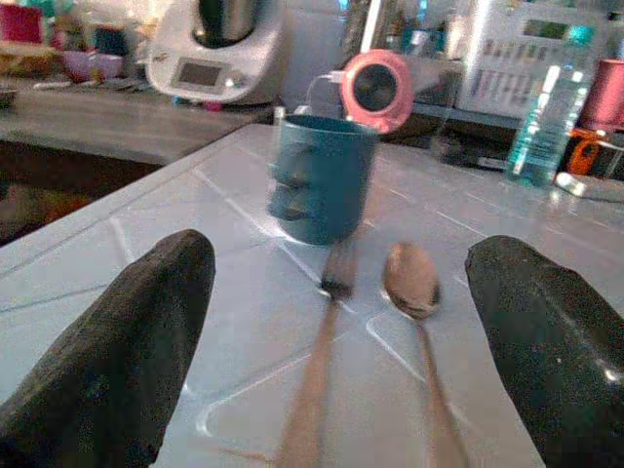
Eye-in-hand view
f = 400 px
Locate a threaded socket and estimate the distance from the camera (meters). not found
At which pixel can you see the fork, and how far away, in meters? (327,323), 0.205 m
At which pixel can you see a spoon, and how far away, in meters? (414,293), 0.232 m
